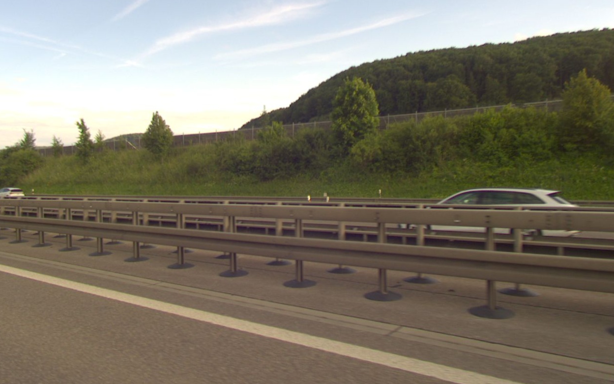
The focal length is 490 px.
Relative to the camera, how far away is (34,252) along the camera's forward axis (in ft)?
35.4

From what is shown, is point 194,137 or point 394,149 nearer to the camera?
point 394,149

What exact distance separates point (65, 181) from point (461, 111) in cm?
4713

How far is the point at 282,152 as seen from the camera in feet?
146

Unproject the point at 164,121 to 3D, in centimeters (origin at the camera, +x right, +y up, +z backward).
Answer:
(-1661, 798, -5557)

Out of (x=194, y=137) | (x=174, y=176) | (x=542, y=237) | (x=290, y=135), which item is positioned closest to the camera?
(x=542, y=237)

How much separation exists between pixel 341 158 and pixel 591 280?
39.1m

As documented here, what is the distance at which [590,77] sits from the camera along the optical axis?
118 feet

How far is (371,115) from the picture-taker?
43.2 metres

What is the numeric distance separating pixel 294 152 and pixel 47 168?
140 ft

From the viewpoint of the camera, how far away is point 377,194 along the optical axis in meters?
39.3

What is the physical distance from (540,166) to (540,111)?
5.11 metres

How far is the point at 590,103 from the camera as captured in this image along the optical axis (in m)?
35.5

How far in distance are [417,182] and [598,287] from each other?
113 feet

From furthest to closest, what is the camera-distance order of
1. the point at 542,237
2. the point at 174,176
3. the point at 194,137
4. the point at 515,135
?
the point at 194,137, the point at 174,176, the point at 515,135, the point at 542,237

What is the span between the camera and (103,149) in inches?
2484

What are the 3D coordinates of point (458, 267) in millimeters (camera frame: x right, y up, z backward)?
(1640, -799, -5640)

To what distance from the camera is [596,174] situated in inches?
1343

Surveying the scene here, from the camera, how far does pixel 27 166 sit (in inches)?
2656

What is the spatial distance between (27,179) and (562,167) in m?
65.0

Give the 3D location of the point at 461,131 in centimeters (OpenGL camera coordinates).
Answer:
(1230, 476, -4117)

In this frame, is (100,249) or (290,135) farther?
(290,135)
